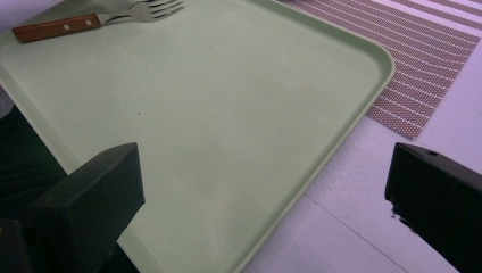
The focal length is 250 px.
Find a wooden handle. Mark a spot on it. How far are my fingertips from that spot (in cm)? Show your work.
Where the fingertips would meet: pixel (260, 150), depth ≈ 11.2 cm
Wooden handle: pixel (28, 33), depth ≈ 28.9 cm
Ahead = object depth - fingertip depth = 28.9 - 11.2 = 17.7 cm
Right of the fingertips ≈ -25.8 cm
Down from the fingertips ≈ -12.7 cm
Total distance = √(ahead² + right² + down²) = √(17.7² + (-25.8)² + (-12.7)²) = 33.8 cm
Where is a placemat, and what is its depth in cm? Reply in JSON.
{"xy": [428, 31], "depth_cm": 25.3}
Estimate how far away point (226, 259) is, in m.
0.159
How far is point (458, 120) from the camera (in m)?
0.198
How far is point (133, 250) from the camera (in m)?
0.162
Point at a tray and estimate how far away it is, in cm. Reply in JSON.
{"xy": [238, 85], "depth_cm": 23.4}
